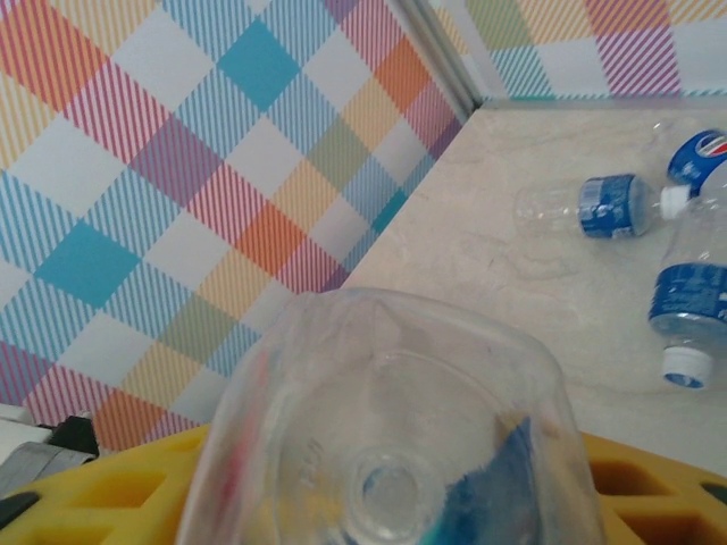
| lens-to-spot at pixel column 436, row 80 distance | 774 mm. |
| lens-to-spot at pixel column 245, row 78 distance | 603 mm. |
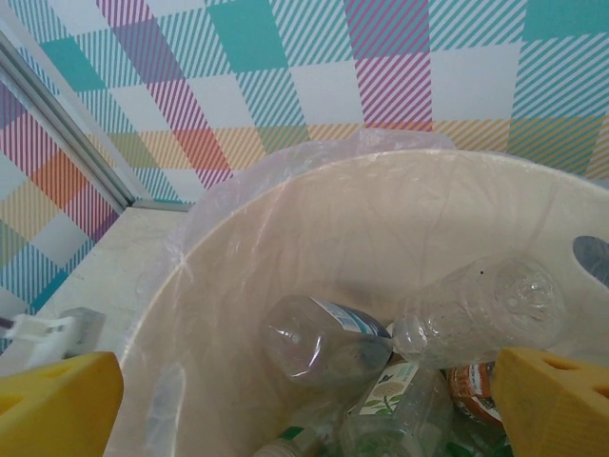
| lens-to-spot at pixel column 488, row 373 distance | 261 mm. |
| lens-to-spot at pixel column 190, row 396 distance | 226 mm. |
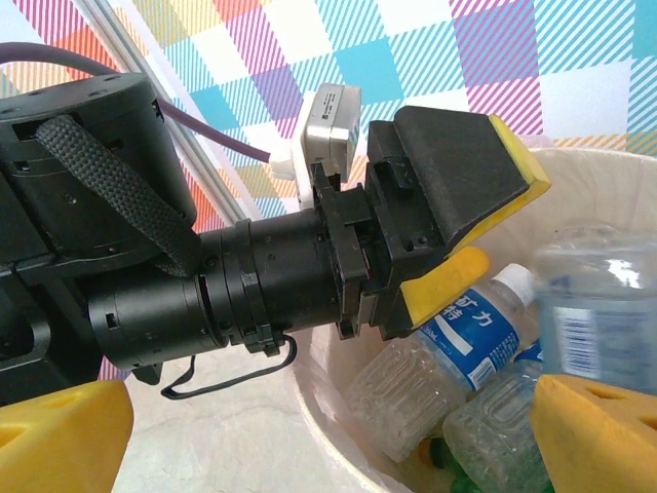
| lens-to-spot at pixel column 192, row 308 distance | 163 mm. |
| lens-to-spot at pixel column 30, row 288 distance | 147 mm. |
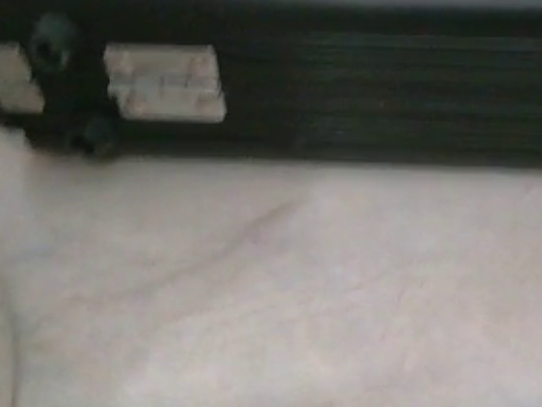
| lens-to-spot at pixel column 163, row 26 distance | 210 mm. |
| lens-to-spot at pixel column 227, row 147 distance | 240 mm. |
